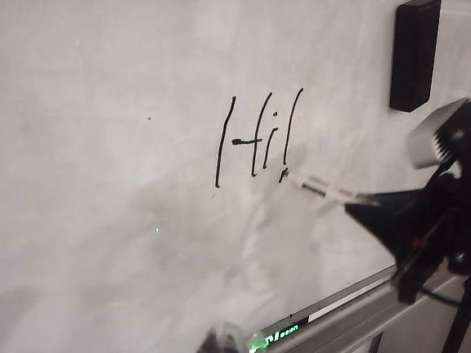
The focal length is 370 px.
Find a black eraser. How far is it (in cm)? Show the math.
Position in the image: (414, 53)
Edges: (393, 52), (434, 57)
Apparent size = √((434 − 393)² + (57 − 52)²) = 41 px
Physical size ≈ 4.8 cm
Depth = focal length × physical size / apparent size = 370 × 4.8 / 41 = 43.3 cm
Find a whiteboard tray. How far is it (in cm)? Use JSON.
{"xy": [353, 323], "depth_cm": 59.6}
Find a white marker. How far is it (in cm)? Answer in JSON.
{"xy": [325, 190], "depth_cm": 37.1}
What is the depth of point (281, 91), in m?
0.353
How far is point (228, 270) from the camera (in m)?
0.408
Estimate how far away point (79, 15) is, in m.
0.226
